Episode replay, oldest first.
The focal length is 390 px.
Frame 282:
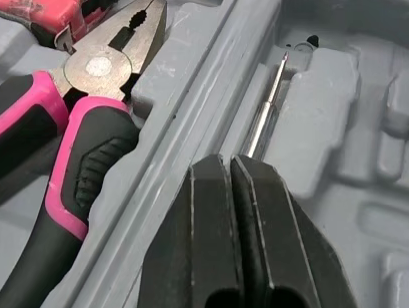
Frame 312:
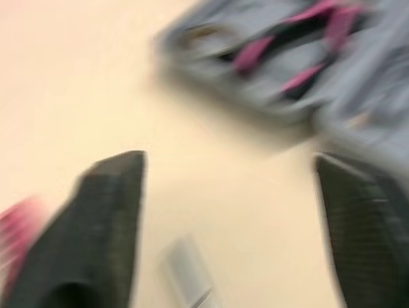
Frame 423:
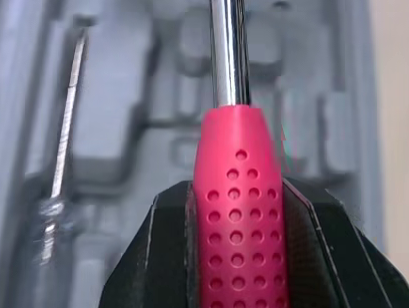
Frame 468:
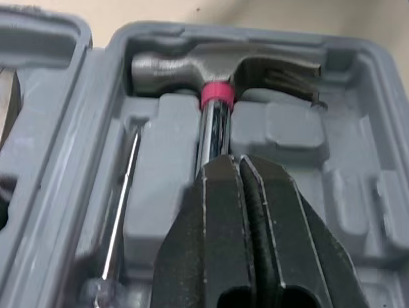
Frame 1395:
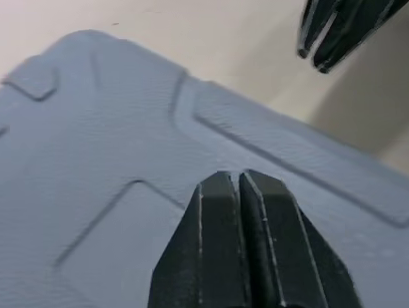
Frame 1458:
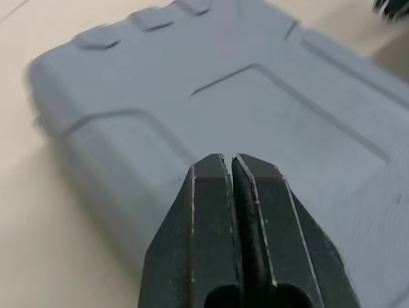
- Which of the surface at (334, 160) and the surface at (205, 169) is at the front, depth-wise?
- the surface at (205, 169)
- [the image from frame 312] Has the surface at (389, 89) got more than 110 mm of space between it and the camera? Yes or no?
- yes
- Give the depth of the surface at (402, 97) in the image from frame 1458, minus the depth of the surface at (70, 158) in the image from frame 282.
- 28 mm
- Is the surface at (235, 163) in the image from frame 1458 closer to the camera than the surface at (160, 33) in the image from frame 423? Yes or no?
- yes
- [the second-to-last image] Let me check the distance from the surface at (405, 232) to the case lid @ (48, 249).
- 88 mm
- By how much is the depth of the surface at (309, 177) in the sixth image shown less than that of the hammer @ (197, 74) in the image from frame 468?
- 47 mm
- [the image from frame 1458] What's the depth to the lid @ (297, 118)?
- 128 mm
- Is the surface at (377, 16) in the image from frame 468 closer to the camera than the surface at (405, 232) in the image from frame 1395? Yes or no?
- no
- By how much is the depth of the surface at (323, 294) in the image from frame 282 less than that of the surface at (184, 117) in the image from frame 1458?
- 71 mm
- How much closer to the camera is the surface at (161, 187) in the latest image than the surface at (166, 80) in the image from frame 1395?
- 22 mm
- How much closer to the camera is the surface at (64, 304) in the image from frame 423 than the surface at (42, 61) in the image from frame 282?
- 21 mm
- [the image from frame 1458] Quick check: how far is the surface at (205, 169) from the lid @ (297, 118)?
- 59 mm
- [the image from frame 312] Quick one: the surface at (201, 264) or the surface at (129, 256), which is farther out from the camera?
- the surface at (201, 264)
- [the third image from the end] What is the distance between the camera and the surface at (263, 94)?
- 167 mm
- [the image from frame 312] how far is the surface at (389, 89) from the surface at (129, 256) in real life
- 238 mm
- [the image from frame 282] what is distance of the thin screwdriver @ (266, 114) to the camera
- 121 mm
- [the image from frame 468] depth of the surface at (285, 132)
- 139 mm
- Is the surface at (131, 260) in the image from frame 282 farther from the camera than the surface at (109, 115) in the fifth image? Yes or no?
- no
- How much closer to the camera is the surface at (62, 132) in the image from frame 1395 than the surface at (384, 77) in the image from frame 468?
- 35 mm
